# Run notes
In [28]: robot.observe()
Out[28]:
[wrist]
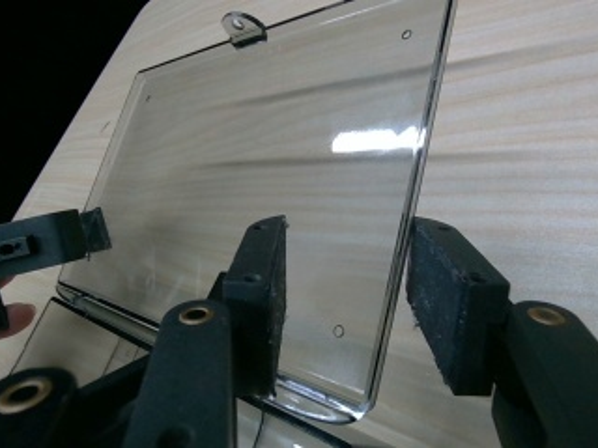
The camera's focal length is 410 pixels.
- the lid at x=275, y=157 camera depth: 22.4cm
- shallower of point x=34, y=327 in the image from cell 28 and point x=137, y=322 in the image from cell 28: point x=137, y=322 in the image from cell 28
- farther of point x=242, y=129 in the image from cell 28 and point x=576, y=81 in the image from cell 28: point x=242, y=129 in the image from cell 28
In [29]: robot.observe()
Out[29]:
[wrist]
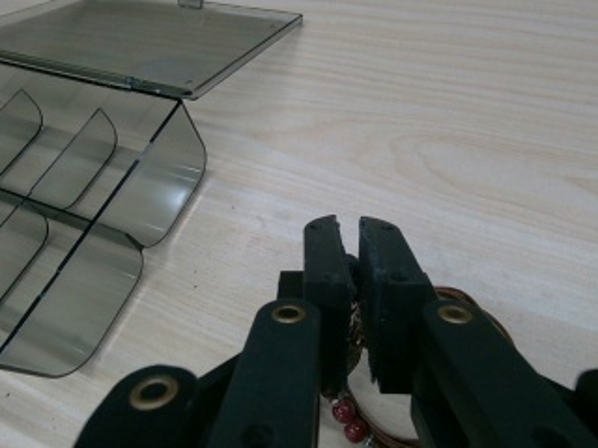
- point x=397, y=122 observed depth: 21.3cm
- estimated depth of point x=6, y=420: 16.8cm
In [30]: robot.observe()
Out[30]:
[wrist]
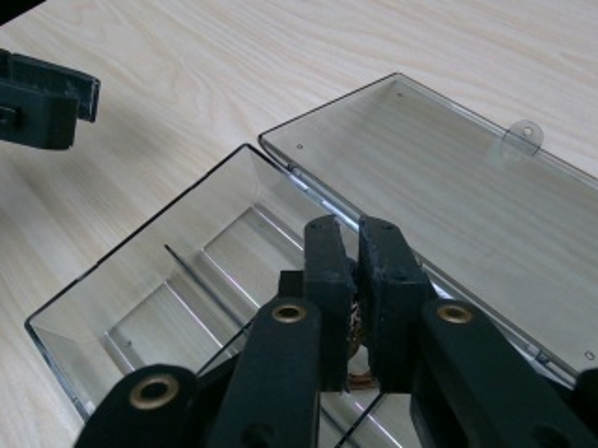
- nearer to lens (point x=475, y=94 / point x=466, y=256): point x=466, y=256
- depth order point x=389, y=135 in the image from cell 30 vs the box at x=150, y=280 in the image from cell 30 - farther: point x=389, y=135 in the image from cell 30
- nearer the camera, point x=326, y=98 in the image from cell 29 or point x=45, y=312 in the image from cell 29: point x=45, y=312 in the image from cell 29
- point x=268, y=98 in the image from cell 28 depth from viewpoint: 25.6cm
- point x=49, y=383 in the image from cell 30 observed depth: 20.0cm
